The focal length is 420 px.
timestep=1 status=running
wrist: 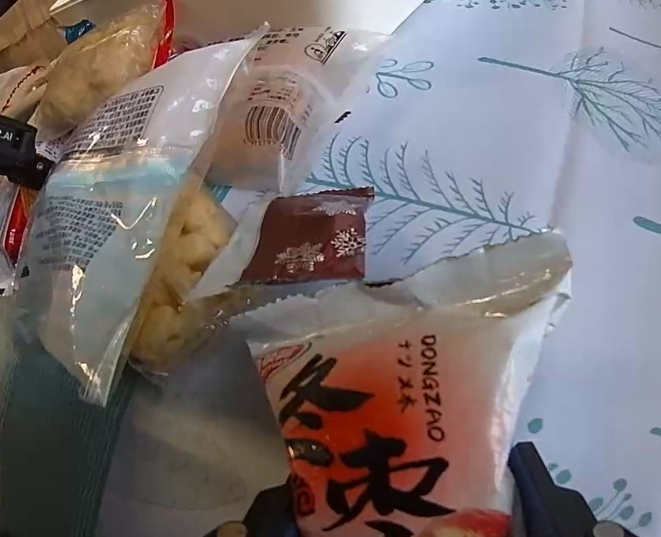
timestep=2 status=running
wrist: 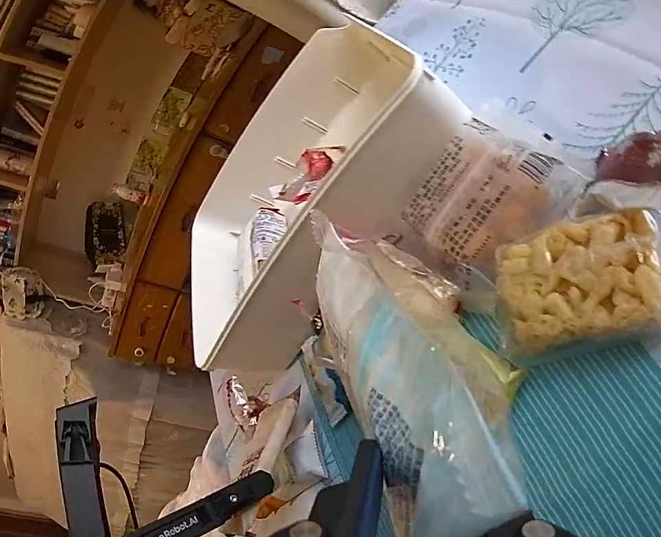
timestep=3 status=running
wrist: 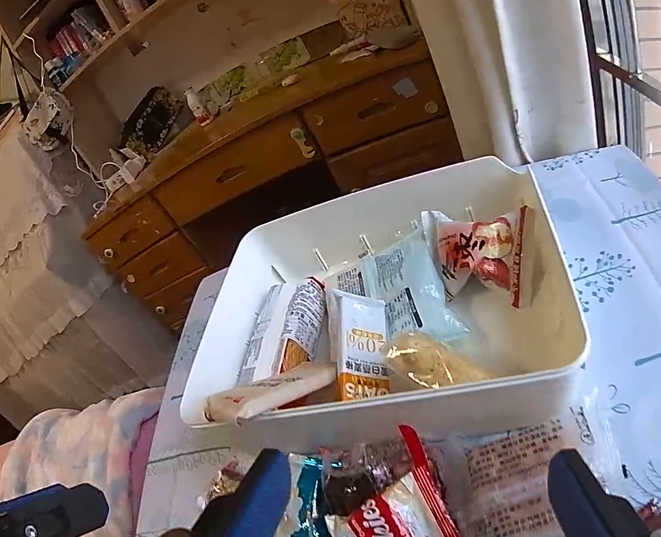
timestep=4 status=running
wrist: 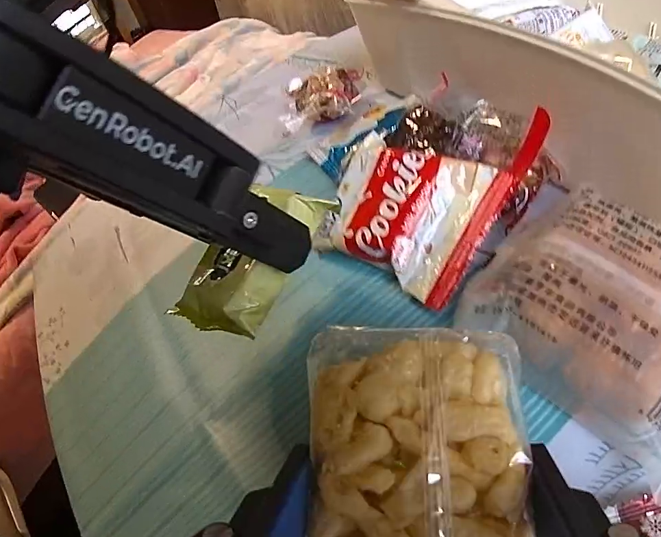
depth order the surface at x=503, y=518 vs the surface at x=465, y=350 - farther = The surface at x=465, y=350
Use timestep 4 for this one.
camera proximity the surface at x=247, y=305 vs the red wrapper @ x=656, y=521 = The red wrapper @ x=656, y=521
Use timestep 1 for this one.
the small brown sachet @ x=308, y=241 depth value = 13.6 cm
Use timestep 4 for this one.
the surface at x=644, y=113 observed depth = 11.7 cm
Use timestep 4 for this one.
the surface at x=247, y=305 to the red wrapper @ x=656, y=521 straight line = 17.0 cm
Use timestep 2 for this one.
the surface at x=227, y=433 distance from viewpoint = 49.2 cm
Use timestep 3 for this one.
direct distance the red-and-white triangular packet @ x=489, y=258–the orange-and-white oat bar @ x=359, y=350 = 13.4 cm
